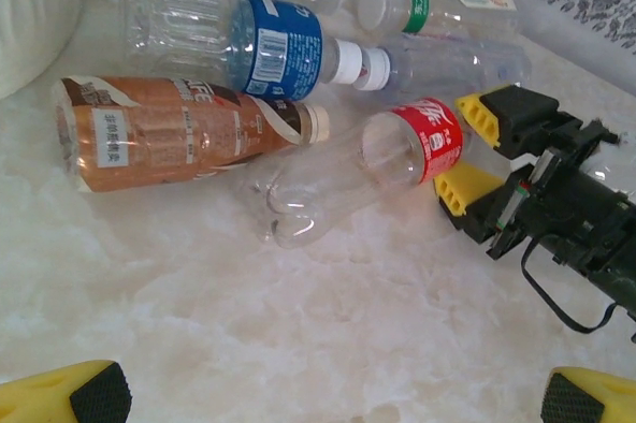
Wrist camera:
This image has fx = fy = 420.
Relative to the gripper, which way, left or right in the camera view, is the red label at [435, 125]'s sideways misalignment? Answer: Right.
If this picture were projected onto a screen, which side would the red label at [435, 125] be on for the audience in front: left or right? Answer: Right.
